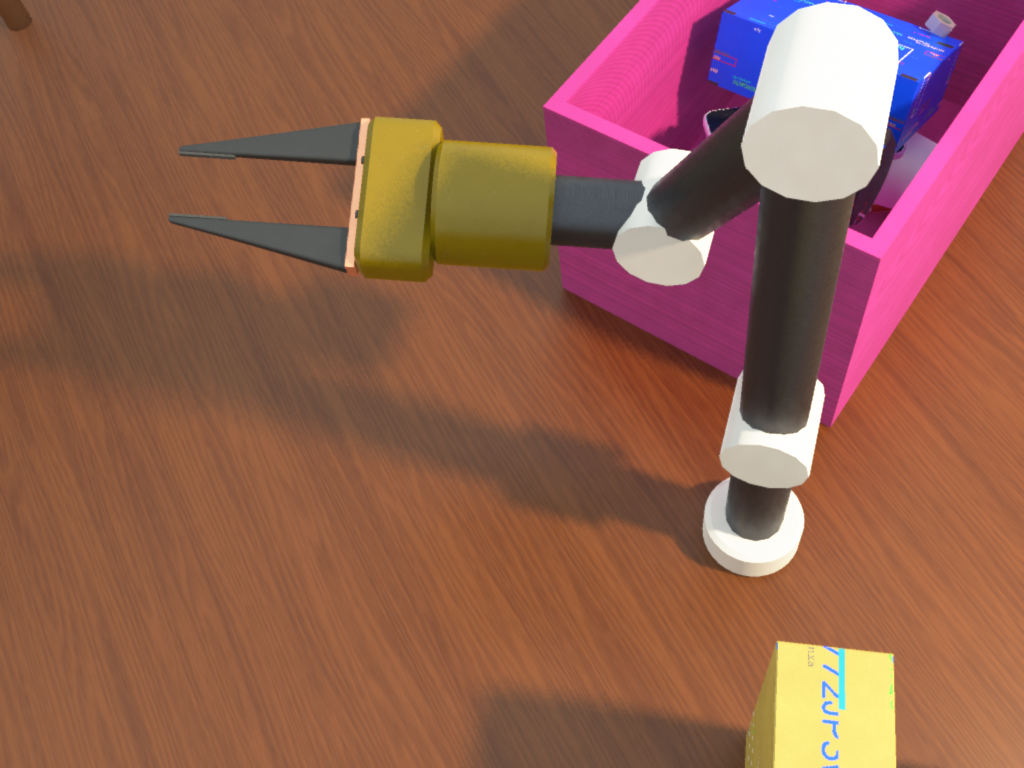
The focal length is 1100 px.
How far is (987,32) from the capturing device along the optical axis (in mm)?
956

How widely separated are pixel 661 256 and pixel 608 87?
24.3 centimetres

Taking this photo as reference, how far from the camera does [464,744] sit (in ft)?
2.553

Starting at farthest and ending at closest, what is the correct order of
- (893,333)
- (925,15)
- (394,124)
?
1. (925,15)
2. (893,333)
3. (394,124)

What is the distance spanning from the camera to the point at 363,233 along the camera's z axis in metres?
0.633

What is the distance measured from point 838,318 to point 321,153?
367mm

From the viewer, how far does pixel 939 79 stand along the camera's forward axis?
85.7 cm

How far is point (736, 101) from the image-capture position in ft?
3.488

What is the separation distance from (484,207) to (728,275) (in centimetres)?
25.2

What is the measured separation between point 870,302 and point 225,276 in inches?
22.88

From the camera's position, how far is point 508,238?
2.065 feet

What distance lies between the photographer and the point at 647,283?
0.882 metres

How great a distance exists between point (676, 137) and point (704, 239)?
39.3 cm

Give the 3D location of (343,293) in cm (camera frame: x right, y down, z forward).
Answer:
(-15.3, -8.2, 99.6)

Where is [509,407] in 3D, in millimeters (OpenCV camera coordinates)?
(-2, 20, 917)

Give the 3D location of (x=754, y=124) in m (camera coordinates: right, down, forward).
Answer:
(0.097, -0.104, 0.440)

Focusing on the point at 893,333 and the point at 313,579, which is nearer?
the point at 313,579

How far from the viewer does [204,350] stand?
0.979 meters

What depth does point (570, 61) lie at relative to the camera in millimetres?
1119

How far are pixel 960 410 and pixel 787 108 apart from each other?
52.6 centimetres

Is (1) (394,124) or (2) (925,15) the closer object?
(1) (394,124)

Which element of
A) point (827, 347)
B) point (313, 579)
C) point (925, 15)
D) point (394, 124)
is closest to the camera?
point (394, 124)
